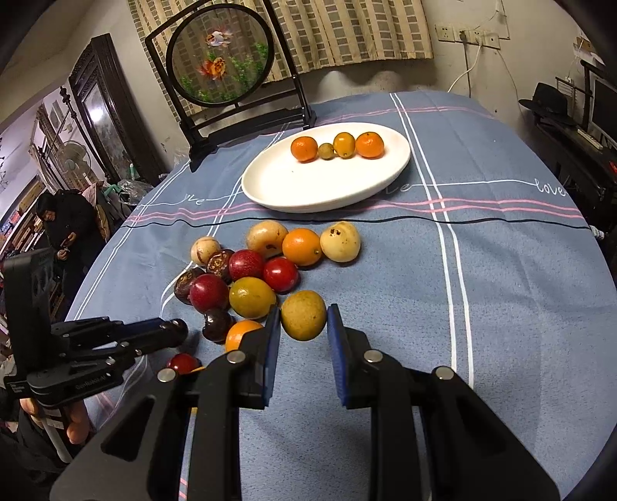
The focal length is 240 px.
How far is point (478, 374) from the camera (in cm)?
11.6
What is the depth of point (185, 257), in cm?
31.3
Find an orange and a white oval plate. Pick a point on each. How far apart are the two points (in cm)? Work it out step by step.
Orange: pixel (300, 244), depth ≈ 22.3 cm
White oval plate: pixel (285, 185), depth ≈ 35.2 cm
Difference across the image ≈ 9.8 cm
Depth difference = 35.2 - 22.3 = 12.9 cm
Total distance = √(difference across the image² + depth difference²) = √(9.8² + 12.9²) = 16.2 cm
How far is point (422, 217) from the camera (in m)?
0.223
